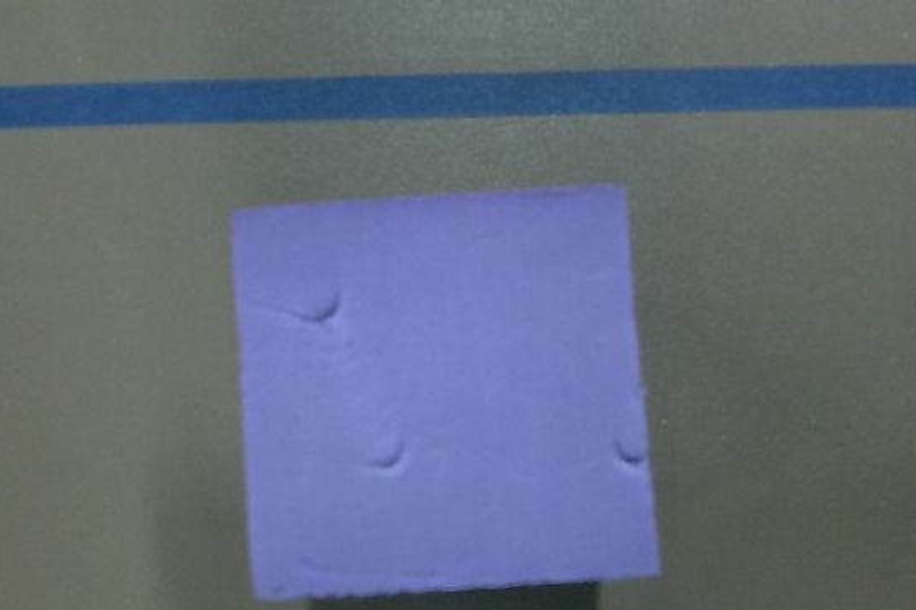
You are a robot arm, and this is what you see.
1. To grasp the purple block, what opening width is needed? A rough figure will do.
2 inches
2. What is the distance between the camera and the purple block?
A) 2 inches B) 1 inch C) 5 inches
C
